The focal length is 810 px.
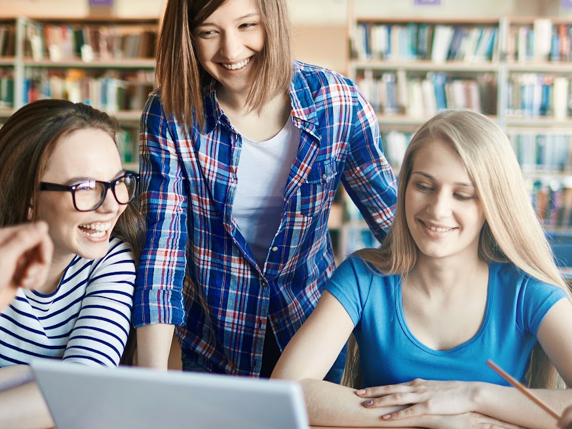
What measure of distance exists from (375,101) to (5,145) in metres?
4.39

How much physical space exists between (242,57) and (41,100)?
439mm

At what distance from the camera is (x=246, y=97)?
1.85 meters

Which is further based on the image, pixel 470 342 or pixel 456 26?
pixel 456 26

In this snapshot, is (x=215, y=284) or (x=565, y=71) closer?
(x=215, y=284)

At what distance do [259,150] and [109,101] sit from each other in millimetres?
4590

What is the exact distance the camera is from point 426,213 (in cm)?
176

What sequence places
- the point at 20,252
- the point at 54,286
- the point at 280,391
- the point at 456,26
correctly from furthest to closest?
the point at 456,26, the point at 54,286, the point at 20,252, the point at 280,391

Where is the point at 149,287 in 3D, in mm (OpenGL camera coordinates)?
(-293, -156, -1715)

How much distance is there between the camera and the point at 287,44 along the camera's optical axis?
1813mm

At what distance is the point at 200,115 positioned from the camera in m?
1.85

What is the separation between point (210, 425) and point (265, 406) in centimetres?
9

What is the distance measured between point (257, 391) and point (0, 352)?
953mm

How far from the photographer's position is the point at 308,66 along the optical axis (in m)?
1.95

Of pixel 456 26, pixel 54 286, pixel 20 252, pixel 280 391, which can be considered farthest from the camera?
pixel 456 26

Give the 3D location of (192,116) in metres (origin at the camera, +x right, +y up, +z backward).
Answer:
(-0.21, 0.22, -1.84)

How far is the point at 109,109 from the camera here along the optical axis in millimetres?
6268

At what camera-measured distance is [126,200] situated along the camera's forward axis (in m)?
1.69

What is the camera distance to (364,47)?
5824mm

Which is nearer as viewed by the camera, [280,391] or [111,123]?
[280,391]

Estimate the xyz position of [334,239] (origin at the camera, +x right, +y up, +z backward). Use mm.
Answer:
(380, -196, -6315)

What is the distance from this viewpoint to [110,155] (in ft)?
5.59

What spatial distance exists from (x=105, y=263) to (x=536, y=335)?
0.93m
